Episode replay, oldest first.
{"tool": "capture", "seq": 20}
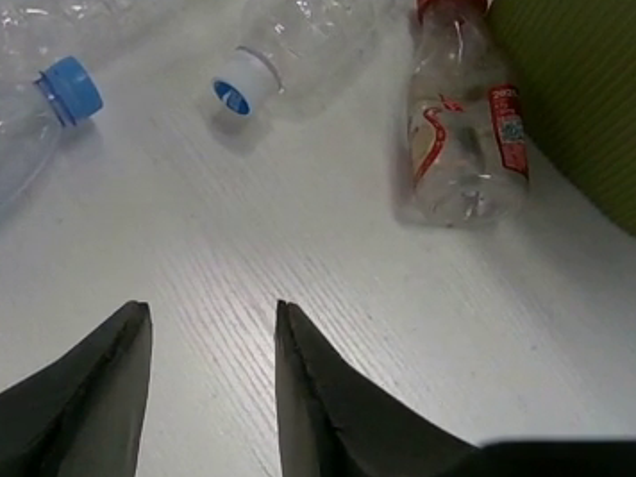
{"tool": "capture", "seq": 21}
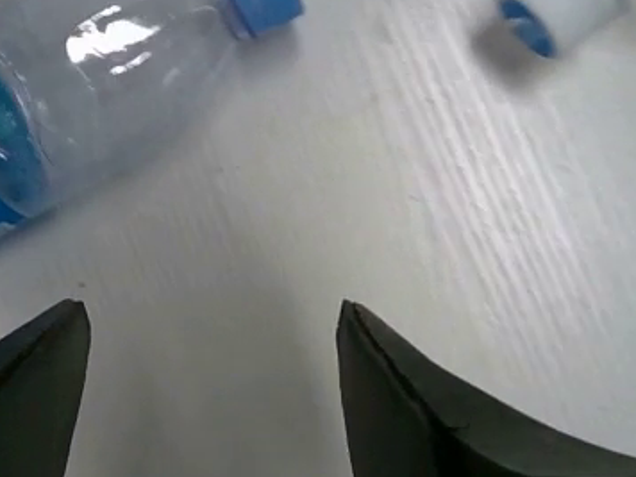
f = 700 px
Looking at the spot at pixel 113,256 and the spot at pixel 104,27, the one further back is the spot at pixel 113,256.
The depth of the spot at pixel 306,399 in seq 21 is 0.260 m.
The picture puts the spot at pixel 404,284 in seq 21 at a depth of 0.257 m.
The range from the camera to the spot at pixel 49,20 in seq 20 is 0.405 m.
